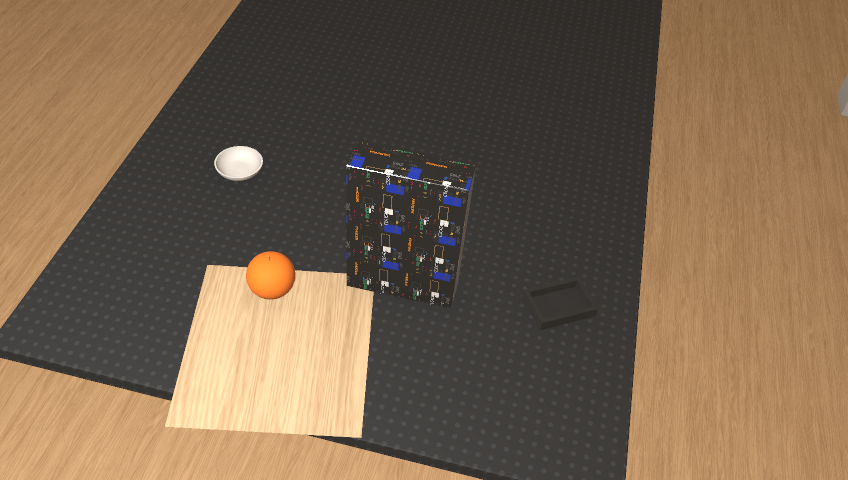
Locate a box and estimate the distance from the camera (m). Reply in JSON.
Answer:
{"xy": [406, 223], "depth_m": 1.262}

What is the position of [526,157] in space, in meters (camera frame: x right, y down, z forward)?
(0.204, -0.164, 1.659)

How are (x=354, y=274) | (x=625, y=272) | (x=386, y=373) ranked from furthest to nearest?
(x=625, y=272) > (x=354, y=274) > (x=386, y=373)

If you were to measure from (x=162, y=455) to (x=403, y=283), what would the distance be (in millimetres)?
902

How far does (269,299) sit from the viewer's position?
1.356m

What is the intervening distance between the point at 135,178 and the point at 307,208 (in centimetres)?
32.7

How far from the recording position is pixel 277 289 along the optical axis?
4.373ft

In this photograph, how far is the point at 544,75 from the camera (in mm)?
1849

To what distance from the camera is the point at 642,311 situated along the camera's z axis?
90.91 inches

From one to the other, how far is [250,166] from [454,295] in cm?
48.1

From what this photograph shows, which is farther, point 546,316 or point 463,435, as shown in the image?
point 546,316

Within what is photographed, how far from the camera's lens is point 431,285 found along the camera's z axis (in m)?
1.354

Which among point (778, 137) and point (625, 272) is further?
point (778, 137)

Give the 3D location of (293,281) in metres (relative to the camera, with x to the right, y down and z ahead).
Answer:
(-0.213, 0.068, 1.356)

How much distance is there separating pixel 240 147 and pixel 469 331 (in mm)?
580

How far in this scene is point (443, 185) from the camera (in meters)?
1.189

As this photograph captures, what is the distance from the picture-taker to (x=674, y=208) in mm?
2597

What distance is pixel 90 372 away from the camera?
4.138ft
